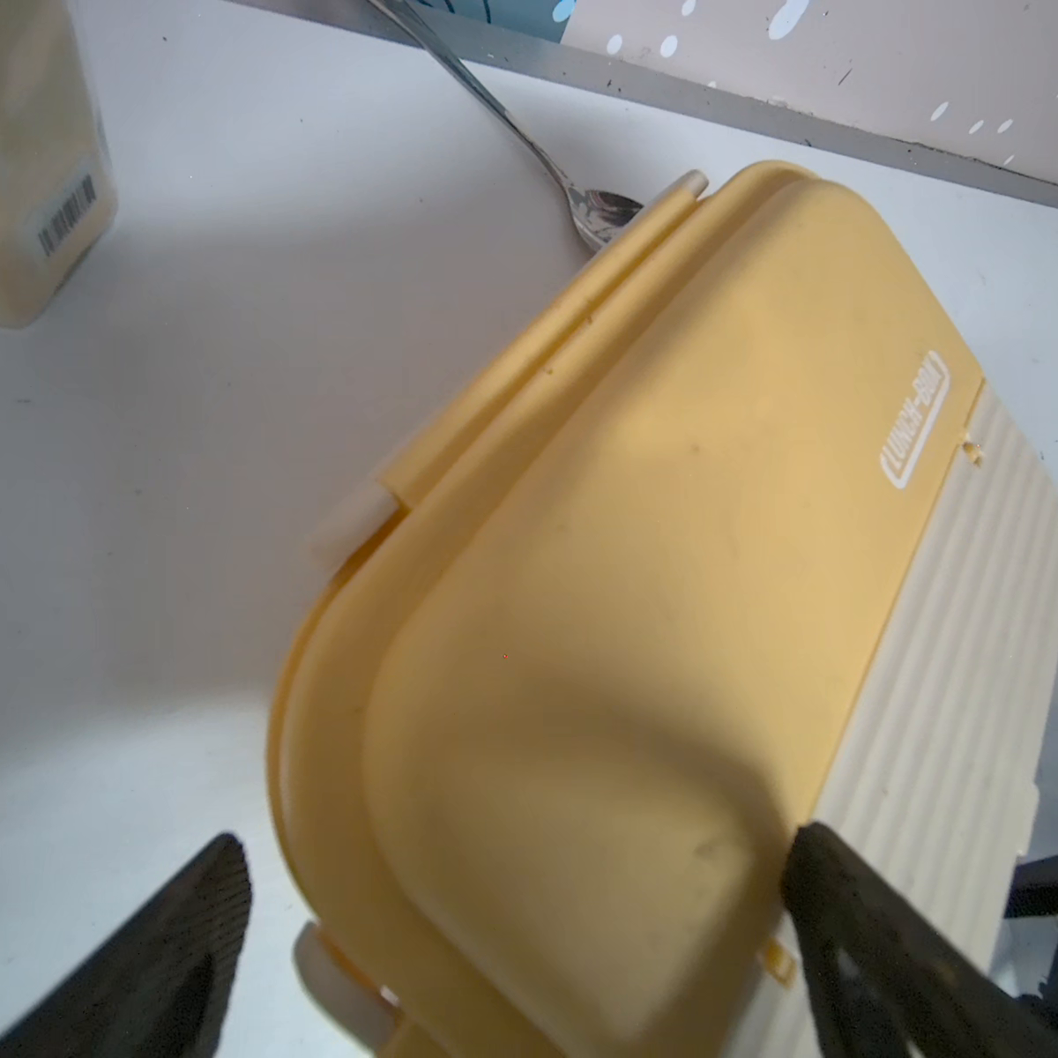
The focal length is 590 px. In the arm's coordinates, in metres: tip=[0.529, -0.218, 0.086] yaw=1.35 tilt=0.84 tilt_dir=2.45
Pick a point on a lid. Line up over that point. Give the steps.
Lid: at (577, 670)
Where the gripper would land: (512, 853)
Gap right in the picture ≈ 0.000 m
Gap up in the picture ≈ 0.027 m
Picture right, in the arm's axes = (cos(yaw), sin(yaw)) = (cos(1.35), sin(1.35)) = (0.219, 0.976)
Picture up, in the arm's axes = (-sin(yaw), cos(yaw)) = (-0.976, 0.219)
Move = gap right × picture right + gap up × picture up = 0.000 × (0.219, 0.976) + 0.027 × (-0.976, 0.219) = (-0.026, 0.006) m
Target = tip + move = (0.529, -0.218) + (-0.026, 0.006) = (0.503, -0.212) m
Length of the move = √((-0.026)² + 0.006²) = 0.027 m
Lined up before moving (within 0.02 m)? 0.027 ≥ 0.02, so no
